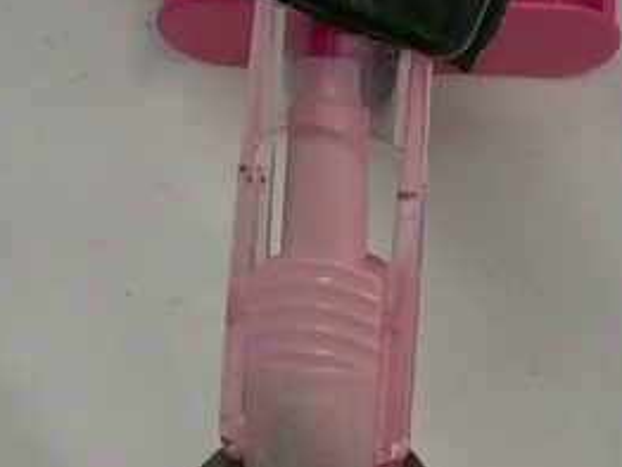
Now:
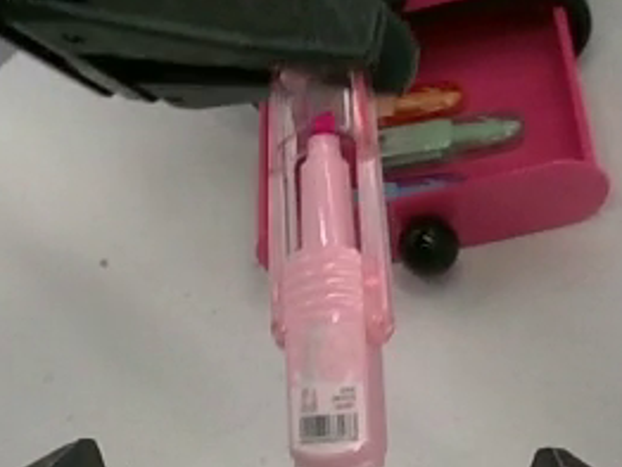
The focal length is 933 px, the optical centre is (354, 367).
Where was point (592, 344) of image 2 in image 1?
[551, 239]
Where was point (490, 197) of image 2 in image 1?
hidden
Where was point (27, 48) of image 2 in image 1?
moved
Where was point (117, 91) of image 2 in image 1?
moved
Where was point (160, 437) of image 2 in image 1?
out of view
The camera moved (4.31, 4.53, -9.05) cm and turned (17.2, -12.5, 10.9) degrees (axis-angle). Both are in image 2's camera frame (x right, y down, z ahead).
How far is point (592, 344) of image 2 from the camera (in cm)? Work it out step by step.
Match in image 1: (551, 239)
Lens distortion: small
Without the rotation = (551, 239) rotated by (-17.2, 12.5, -10.9) degrees = (774, 463)
Shift in x = 774 - 592 = 182 px
Pixels from centre = 774 - 354 = 420 px
Depth = (focal length × move right - pixels from centre × move ahead) / shift = (933 × 4.31 - 420 × (-9.05)) / 182 = (4021.23 - (-3801)) / 182 = 7822.23 / 182 = 43.0 cm
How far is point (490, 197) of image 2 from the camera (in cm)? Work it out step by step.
Match in image 1: hidden, so can't triangulate
Depth ≈ 44.6 cm
